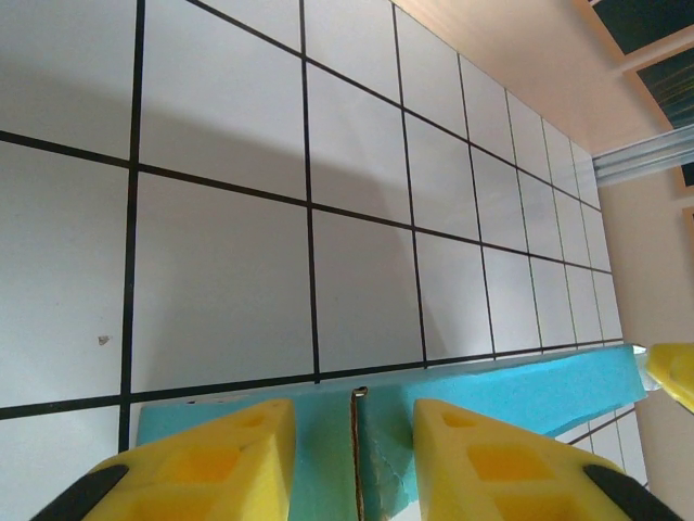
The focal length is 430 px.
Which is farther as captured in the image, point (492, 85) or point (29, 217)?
point (492, 85)

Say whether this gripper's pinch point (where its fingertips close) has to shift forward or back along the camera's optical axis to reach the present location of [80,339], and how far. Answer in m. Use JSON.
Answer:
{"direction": "forward", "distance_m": 0.071}

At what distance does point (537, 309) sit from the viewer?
1.481ft

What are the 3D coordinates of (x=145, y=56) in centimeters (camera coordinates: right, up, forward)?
(-9.5, 9.8, 20.3)

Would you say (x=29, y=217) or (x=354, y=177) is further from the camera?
(x=354, y=177)

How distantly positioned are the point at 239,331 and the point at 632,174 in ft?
2.352

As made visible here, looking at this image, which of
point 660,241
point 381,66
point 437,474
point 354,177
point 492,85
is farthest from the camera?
point 660,241

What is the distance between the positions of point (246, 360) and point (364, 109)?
0.198 meters

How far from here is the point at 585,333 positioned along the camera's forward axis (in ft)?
1.761

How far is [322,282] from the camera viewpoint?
25.5 cm

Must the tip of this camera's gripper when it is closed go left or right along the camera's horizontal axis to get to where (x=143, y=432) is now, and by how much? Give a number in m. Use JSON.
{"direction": "left", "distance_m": 0.081}

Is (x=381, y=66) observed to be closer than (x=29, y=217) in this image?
No

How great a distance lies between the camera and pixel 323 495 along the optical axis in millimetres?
81

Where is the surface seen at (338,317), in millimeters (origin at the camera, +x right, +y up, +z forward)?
(-4, -33, 259)

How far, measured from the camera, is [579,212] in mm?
603

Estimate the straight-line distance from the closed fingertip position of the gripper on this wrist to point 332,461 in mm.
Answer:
14

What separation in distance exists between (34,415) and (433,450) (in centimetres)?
15.1

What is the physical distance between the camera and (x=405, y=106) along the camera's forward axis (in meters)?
0.346

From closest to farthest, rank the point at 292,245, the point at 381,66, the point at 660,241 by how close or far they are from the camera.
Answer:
the point at 292,245 < the point at 381,66 < the point at 660,241

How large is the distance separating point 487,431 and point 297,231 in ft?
0.617

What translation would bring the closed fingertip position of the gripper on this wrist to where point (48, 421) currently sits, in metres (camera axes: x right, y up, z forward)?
(-0.109, -0.023, 0.060)

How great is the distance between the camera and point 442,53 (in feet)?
1.333

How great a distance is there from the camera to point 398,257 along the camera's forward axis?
0.307 metres

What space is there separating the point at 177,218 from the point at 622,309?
706mm

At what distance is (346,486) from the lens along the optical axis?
79 millimetres

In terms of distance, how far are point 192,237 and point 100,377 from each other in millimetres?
72

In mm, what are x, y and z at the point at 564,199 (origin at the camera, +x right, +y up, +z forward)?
(293, 85, 569)
